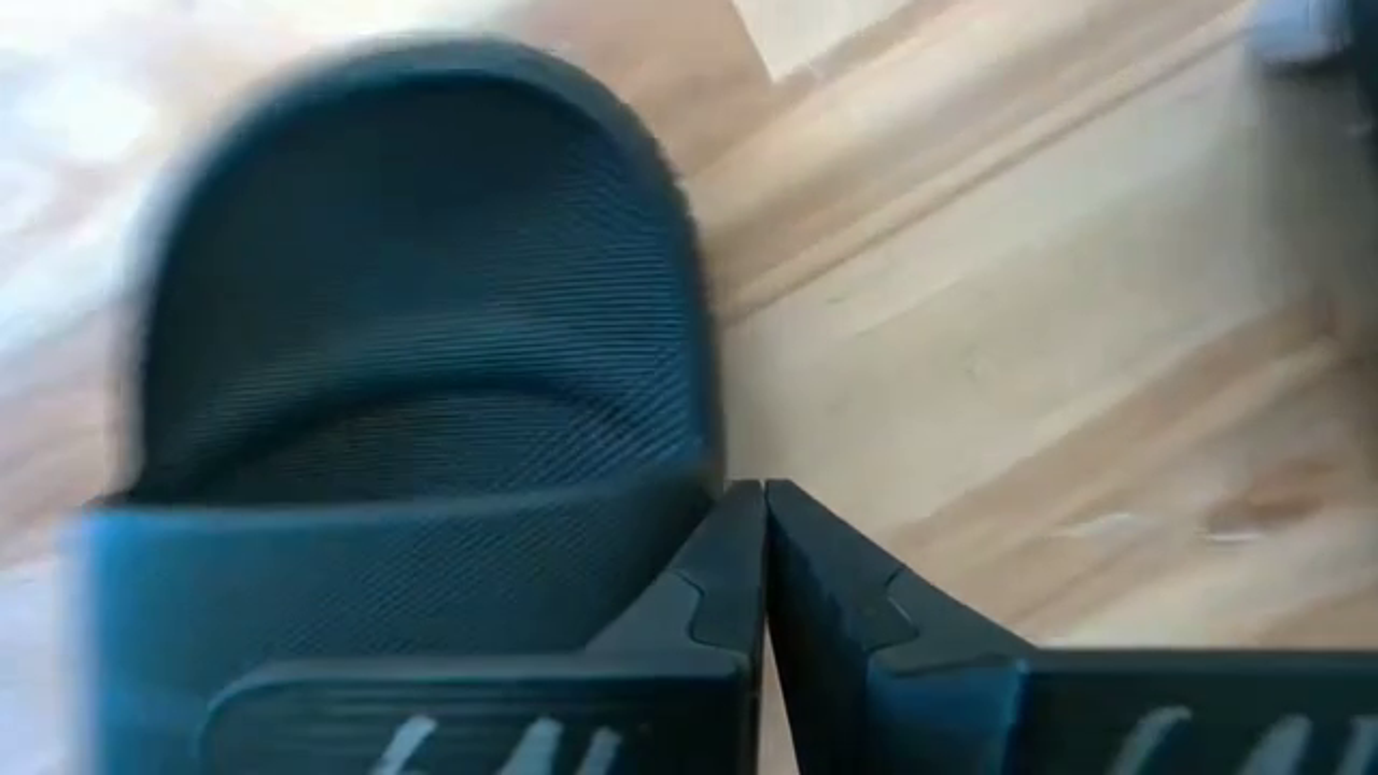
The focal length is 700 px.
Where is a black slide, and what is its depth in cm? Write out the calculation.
Position in the image: (410, 463)
Edges: (136, 407), (718, 407)
Size in the image = 718 - 136 = 582 px
True size ≈ 11.3 cm
Distance from the camera = focal length * true size / size in the image = 700 * 11.3 / 582 = 13.6 cm
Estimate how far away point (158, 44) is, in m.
0.12
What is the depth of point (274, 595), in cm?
13.8
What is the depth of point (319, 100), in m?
0.12
